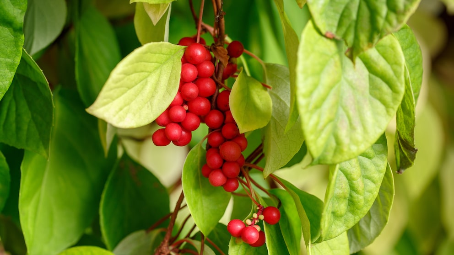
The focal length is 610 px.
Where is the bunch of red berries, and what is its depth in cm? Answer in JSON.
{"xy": [188, 96], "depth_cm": 23.8}
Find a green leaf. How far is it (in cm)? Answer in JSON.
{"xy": [346, 94], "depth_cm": 20.8}
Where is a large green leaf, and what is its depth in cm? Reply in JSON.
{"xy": [407, 100], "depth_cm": 24.1}
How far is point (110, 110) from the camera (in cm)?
21.4
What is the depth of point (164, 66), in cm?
23.3
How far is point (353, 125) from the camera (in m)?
0.206
